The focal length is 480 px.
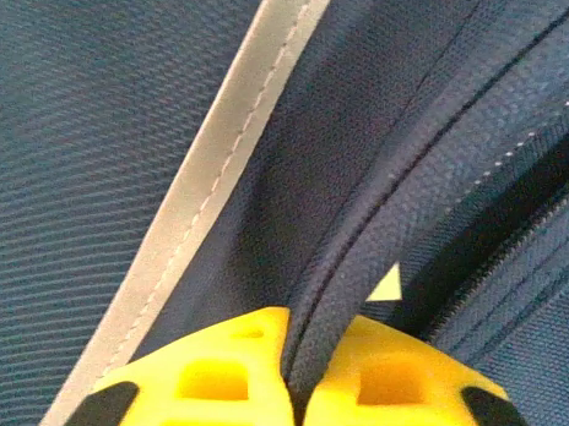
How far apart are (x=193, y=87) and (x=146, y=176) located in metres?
0.023

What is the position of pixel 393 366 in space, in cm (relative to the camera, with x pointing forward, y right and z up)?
(7.1, 1.6, -2.3)

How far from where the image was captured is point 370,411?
60mm

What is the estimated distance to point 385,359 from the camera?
0.072 metres

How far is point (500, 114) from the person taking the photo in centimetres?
5.9

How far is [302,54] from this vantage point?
0.105 metres

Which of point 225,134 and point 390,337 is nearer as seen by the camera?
point 390,337

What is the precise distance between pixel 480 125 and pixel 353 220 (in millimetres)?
21

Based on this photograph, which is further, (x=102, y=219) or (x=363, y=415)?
(x=102, y=219)

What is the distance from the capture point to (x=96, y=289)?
0.116 meters

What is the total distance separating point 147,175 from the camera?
0.111 m

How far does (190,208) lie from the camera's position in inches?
4.47

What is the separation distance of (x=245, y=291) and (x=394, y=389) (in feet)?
0.165

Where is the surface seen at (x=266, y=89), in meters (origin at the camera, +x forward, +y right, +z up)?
(0.106, -0.004, 0.028)

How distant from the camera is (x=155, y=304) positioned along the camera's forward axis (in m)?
0.118

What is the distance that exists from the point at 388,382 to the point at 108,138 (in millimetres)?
79
